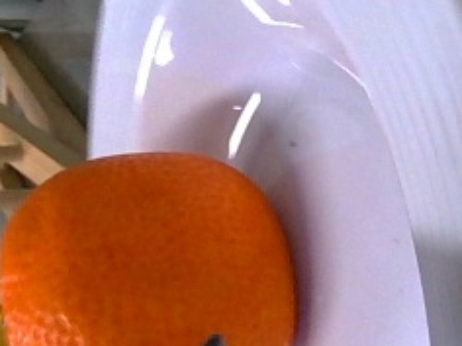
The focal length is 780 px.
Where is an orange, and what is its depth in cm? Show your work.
Pixel: (138, 257)
Opposite edges: (6, 328), (289, 257)
Size in pixels = √((289 - 6)² + (328 - 257)²) = 292 px
Physical size ≈ 6.6 cm
Distance = focal length × physical size / size in pixels = 780 × 6.6 / 292 = 17.6 cm
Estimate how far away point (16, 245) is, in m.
0.18
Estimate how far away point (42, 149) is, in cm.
37.4
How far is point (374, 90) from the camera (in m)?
0.10
